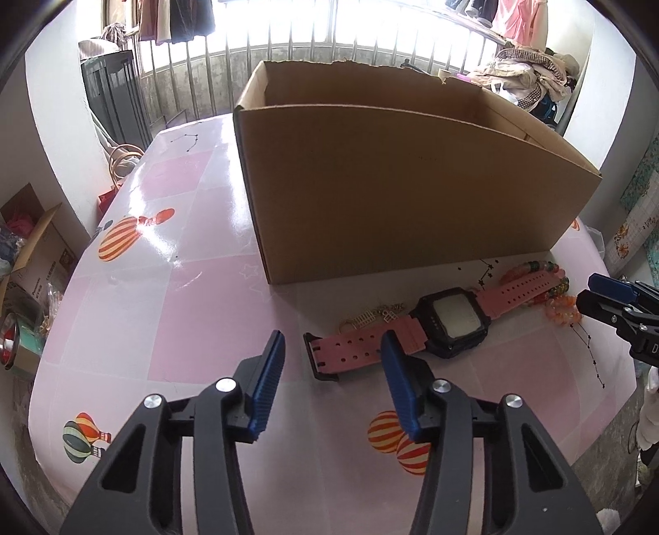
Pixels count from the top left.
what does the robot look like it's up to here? it seems to be handling or sorting small accessories on the table, maybe picking them up to put away.
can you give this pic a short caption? gripper reaching over a table of accessories
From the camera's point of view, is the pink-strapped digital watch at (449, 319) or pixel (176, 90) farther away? pixel (176, 90)
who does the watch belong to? can't tell from the photo who owns it.
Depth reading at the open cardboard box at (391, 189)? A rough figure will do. 4 inches
